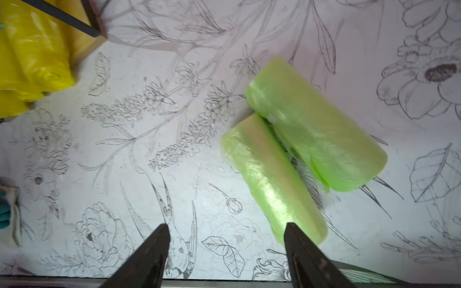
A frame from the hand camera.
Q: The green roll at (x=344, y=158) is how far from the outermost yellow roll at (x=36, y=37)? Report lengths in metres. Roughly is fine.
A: 0.39m or so.
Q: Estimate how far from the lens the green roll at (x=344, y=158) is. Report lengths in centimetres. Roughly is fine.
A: That's 14cm.
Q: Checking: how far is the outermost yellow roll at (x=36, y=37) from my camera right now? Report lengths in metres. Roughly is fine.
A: It's roughly 0.21m from the lens.
